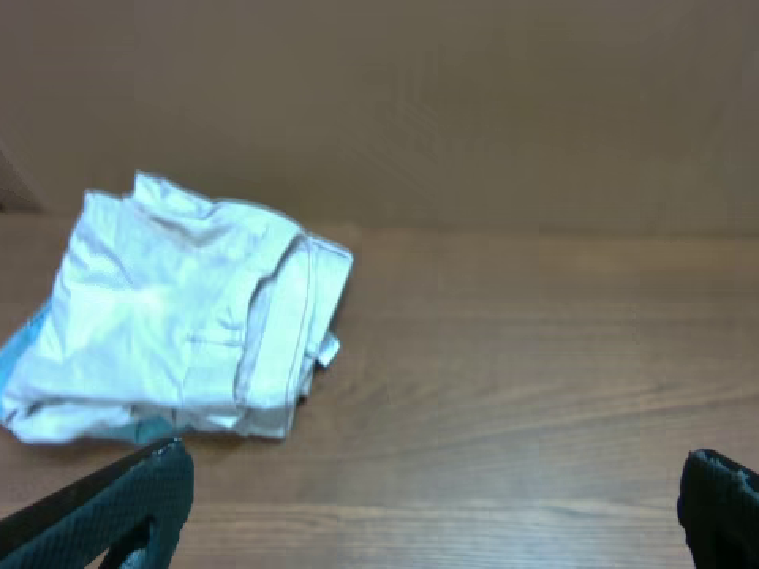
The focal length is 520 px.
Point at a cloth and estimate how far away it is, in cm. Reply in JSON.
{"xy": [179, 345], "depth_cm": 43.9}
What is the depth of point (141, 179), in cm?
51.5
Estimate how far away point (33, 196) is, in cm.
63.2
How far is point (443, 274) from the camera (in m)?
0.635
